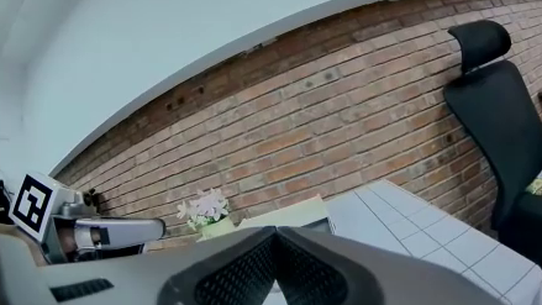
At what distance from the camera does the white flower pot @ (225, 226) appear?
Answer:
25.4 inches
